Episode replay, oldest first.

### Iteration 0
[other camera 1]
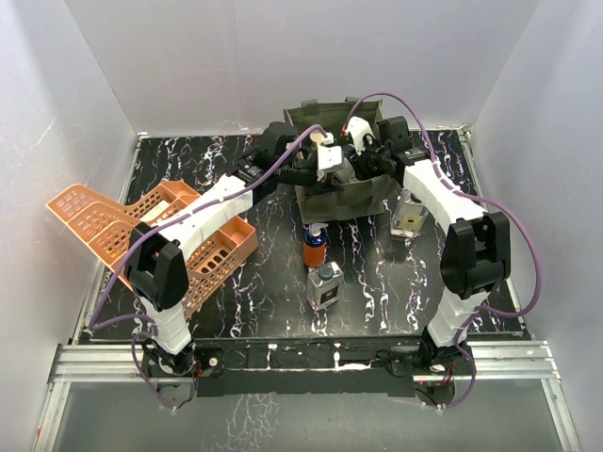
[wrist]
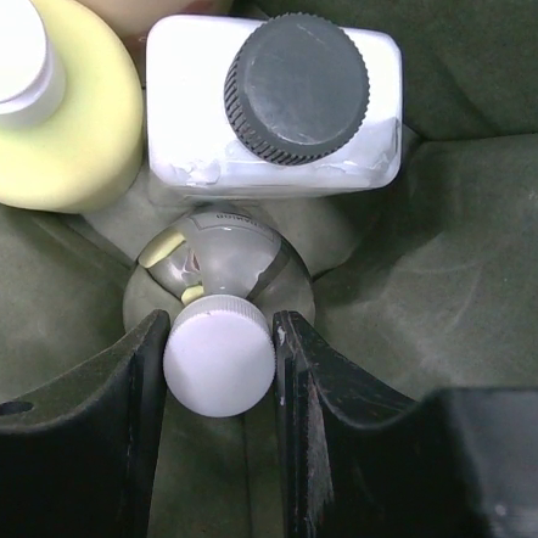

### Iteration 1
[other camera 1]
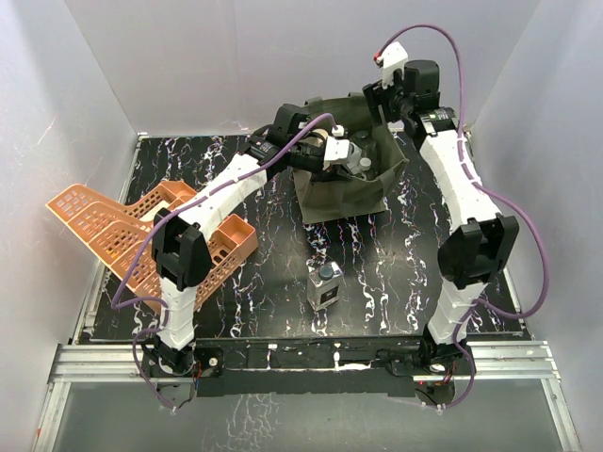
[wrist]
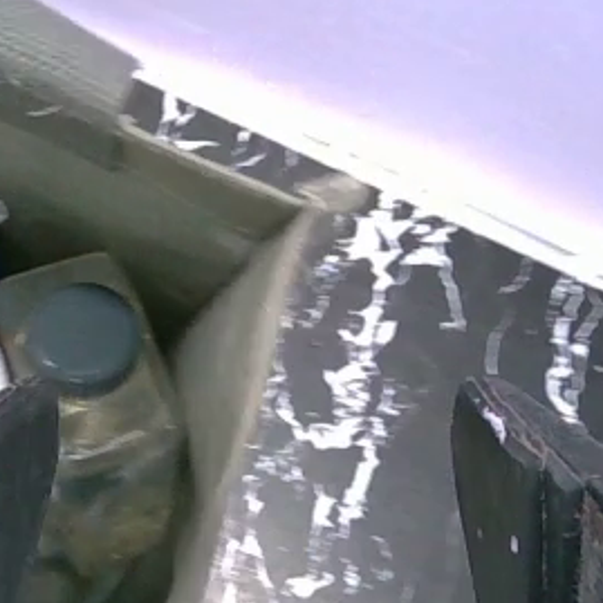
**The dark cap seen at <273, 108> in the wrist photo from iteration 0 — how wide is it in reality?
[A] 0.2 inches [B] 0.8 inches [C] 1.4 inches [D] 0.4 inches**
C

